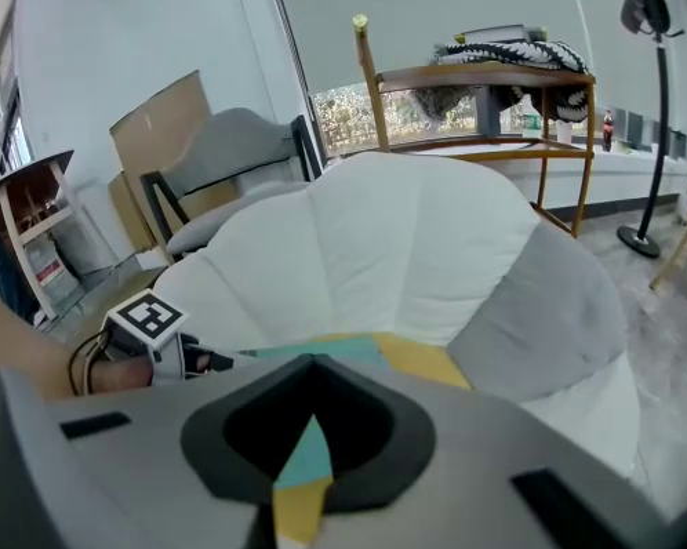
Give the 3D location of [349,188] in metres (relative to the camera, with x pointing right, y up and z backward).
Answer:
(0.016, 0.176, -0.407)

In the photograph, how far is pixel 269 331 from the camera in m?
0.399

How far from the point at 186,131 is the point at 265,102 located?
38.2 centimetres

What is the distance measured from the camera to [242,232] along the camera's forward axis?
0.383 meters

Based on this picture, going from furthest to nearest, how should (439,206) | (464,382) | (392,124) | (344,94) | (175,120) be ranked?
(392,124) > (344,94) > (175,120) > (439,206) > (464,382)

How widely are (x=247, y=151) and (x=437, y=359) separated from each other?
90.1cm

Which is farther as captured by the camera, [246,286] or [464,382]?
[246,286]

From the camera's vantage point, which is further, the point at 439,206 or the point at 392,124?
the point at 392,124

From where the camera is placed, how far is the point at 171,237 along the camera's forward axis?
47.1 centimetres

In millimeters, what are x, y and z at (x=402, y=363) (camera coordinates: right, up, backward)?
(112, -167, -382)

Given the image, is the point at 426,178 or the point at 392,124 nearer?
the point at 426,178

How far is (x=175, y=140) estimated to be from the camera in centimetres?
63.7

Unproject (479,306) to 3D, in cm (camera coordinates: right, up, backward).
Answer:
(25.3, -6.3, -36.4)

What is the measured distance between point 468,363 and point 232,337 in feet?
1.411

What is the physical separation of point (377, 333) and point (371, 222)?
0.229 meters

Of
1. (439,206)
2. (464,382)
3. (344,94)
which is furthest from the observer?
(344,94)

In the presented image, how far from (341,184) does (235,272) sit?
28.5 cm

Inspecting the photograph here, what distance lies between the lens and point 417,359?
38.3 cm

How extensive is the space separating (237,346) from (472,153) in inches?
27.73

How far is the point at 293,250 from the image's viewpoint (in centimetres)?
40.6

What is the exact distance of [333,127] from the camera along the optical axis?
0.917 meters

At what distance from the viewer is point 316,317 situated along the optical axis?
430mm

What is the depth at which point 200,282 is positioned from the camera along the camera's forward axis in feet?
1.165
